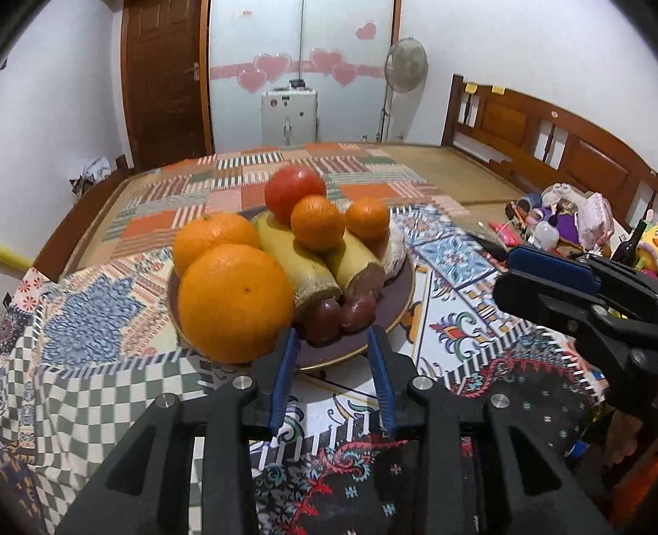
(1) Estimate the distance between the camera and point (189,64).
a) 821 mm
b) 1594 mm
c) 3095 mm
d) 6010 mm
Solution: b
(2) Estimate the distance between the camera and the red tomato-like fruit at (295,196).
a) 278 mm
b) 185 mm
c) 415 mm
Solution: b
(3) Estimate the distance between the camera and the dark plate at (395,300).
a) 324 mm
b) 1111 mm
c) 600 mm
d) 175 mm
Solution: d
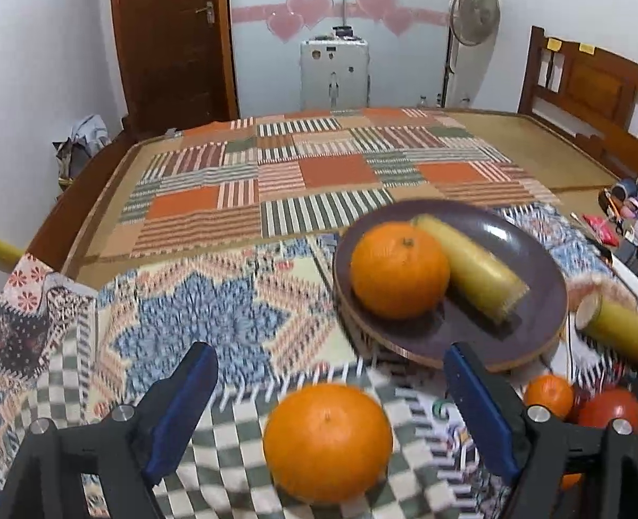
(4) Estimate the distance between the camera and the loose orange at (329,443).
a) 125 mm
b) 484 mm
c) 64 mm
d) 246 mm
Solution: a
(5) Estimate the distance between the camera and the patchwork mat at (321,171).
a) 1618 mm
b) 821 mm
Solution: b
(6) Estimate the distance between the camera and point (311,282).
a) 272 mm
b) 162 mm
Solution: a
